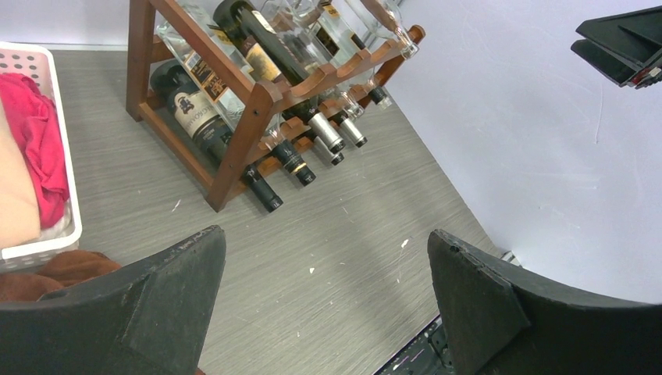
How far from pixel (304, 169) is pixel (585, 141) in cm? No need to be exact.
Approximately 59 cm.

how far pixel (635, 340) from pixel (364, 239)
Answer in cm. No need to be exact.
Approximately 62 cm.

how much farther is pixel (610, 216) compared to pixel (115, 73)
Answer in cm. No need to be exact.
Approximately 12 cm.

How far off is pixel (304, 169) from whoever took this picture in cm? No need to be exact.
Approximately 62 cm.

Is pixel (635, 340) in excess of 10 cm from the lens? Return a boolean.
False

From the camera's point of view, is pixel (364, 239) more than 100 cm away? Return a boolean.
False

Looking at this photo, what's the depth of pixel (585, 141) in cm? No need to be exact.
Approximately 70 cm.

